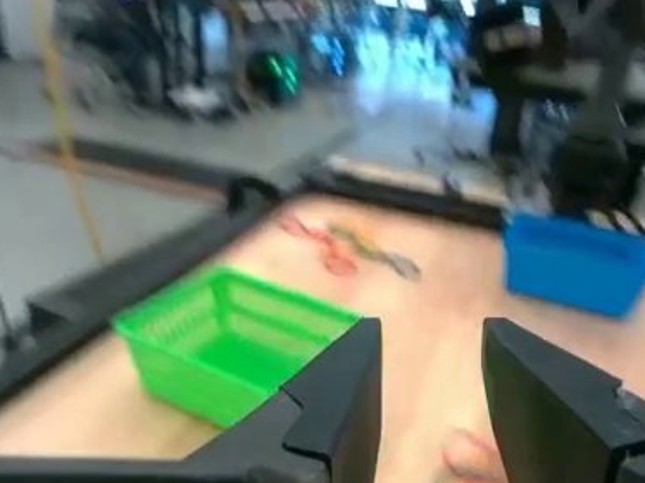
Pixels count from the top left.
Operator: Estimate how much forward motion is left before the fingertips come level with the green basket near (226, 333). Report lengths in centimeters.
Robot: 31.6
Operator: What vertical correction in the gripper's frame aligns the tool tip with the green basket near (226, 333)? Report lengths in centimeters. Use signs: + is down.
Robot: 16.3
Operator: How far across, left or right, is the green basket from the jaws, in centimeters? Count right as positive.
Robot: -14.0
